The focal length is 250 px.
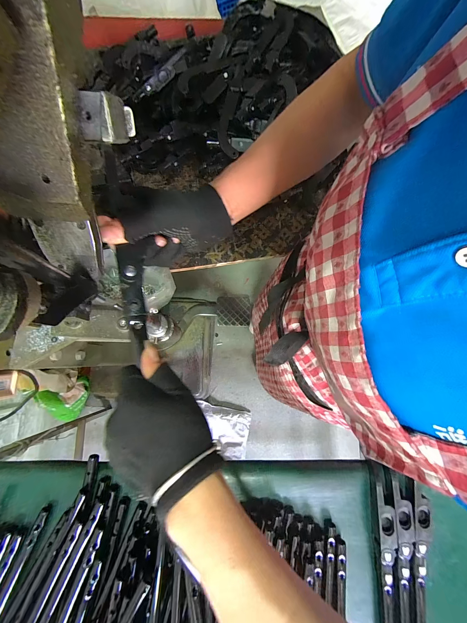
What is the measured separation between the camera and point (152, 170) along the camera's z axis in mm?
572

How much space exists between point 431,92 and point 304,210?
1.457 feet

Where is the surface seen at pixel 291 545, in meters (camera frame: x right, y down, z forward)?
(0.087, 0.349, 0.368)

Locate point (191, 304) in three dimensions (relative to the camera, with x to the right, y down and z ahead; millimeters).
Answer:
(-202, -32, 1181)

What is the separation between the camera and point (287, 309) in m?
0.371

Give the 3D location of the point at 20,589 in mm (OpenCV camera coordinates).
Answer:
(-325, 424, 377)

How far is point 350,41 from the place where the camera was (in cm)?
46.3

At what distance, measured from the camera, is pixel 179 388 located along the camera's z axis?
0.701ft

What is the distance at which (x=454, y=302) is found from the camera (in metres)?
0.119

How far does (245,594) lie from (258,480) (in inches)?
11.46

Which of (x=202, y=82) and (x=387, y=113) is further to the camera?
(x=202, y=82)

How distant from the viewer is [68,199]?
137 mm

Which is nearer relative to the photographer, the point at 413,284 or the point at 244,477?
the point at 413,284

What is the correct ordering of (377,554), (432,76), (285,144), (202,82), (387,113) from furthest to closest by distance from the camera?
(202,82) > (377,554) > (285,144) > (387,113) > (432,76)

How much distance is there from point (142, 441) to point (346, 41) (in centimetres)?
72.3

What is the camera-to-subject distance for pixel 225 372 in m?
1.197

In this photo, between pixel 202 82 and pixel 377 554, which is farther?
pixel 202 82

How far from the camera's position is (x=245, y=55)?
1.756 ft

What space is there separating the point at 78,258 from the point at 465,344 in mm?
231

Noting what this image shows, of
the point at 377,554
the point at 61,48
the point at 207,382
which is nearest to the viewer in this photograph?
the point at 61,48

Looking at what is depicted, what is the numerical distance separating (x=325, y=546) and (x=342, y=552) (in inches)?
1.24

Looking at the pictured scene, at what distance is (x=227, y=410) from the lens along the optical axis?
3.746 feet

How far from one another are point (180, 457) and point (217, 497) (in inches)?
1.48
